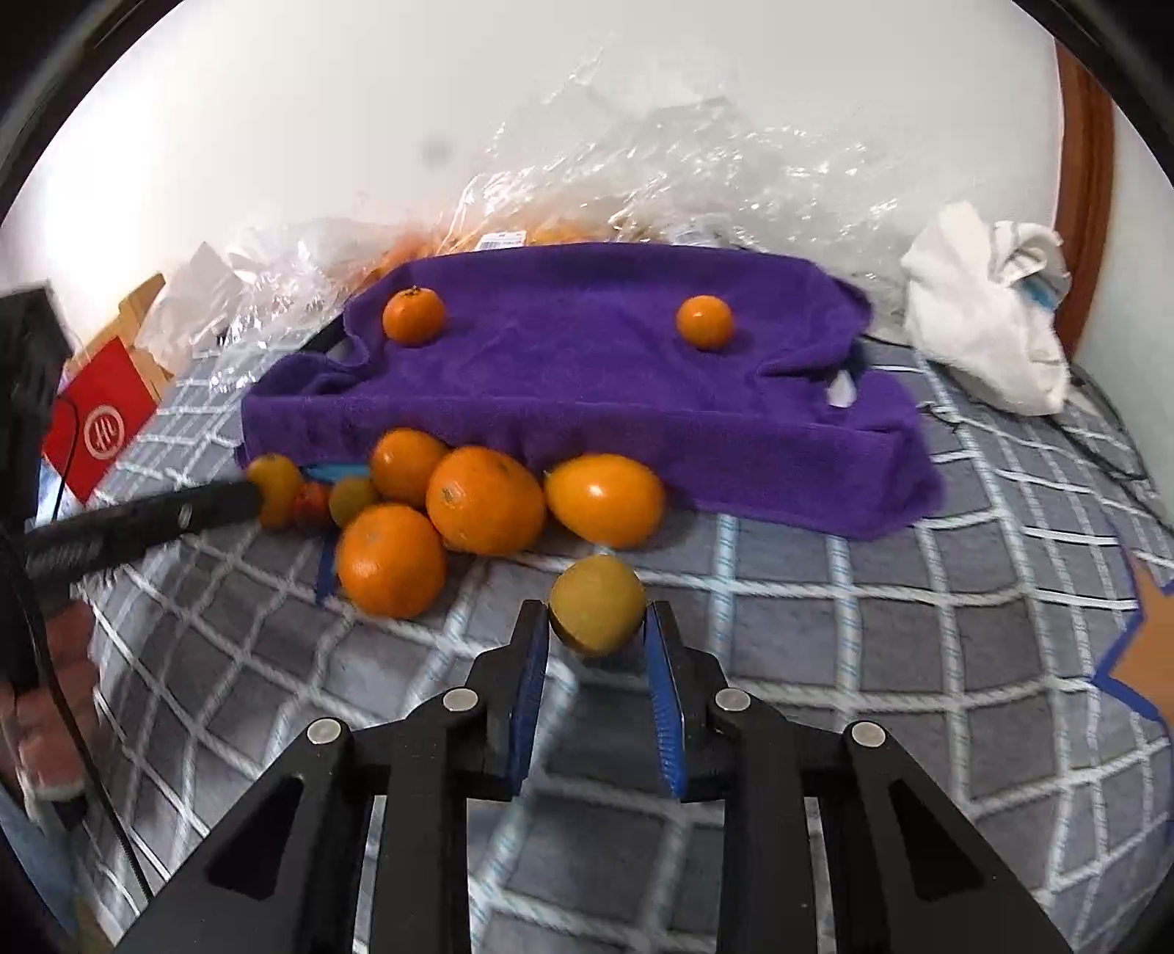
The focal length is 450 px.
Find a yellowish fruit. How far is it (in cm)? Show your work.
Location: (596, 601)
Edges: (562, 640), (631, 570)
Apparent size = sqrt((631 - 562)^2 + (640 - 570)^2) = 98 px
Physical size: about 2.6 cm
Distance = focal length * physical size / apparent size = 450 * 2.6 / 98 = 11.9 cm
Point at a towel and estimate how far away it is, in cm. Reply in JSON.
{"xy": [560, 356], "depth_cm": 24.8}
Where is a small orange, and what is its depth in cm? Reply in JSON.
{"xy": [389, 558], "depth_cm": 13.4}
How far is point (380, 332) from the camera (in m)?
0.285
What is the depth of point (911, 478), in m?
0.143
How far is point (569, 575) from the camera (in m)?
0.120
